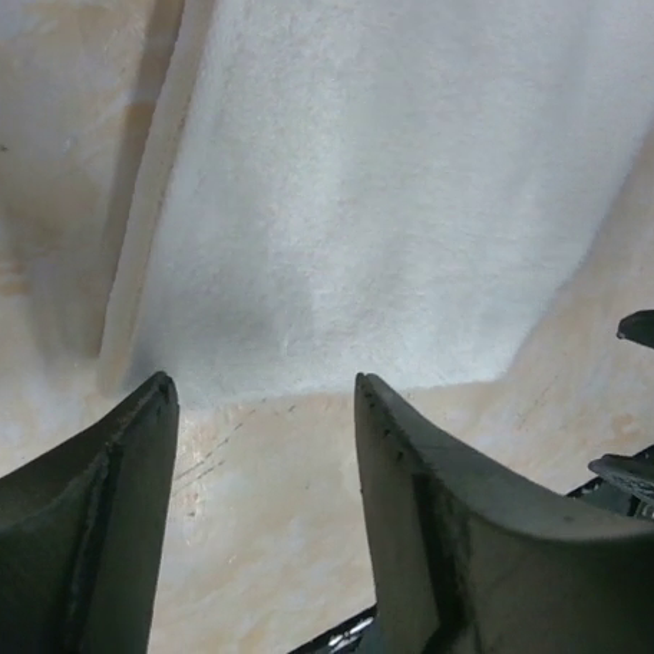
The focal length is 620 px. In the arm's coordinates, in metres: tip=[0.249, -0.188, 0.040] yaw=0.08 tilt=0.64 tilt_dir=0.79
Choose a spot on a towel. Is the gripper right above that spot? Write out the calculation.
Towel: at (408, 108)
Where the gripper would land: (210, 335)
Gap right in the image ≈ 0.061 m
Gap up in the image ≈ 0.057 m
Image right, in the arm's axes = (cos(yaw), sin(yaw)) = (cos(0.08), sin(0.08)) = (0.997, 0.080)
Image up, in the arm's axes = (-sin(yaw), cos(yaw)) = (-0.080, 0.997)
Move = gap right × image right + gap up × image up = 0.061 × (0.997, 0.080) + 0.057 × (-0.080, 0.997) = (0.056, 0.062) m
Goal = tip + move = (0.249, -0.188) + (0.056, 0.062) = (0.305, -0.126) m
Length of the move = √(0.056² + 0.062²) = 0.084 m
Lined up (within 0.02 m)? 0.084 ≥ 0.02, so no
